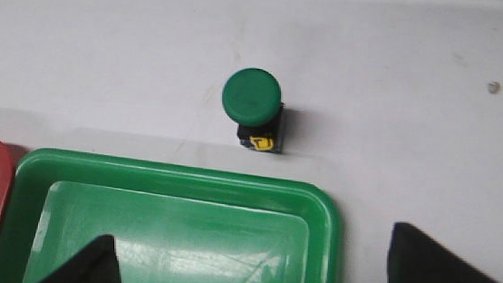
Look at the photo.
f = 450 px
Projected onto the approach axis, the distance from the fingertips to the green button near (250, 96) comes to 174 millimetres.
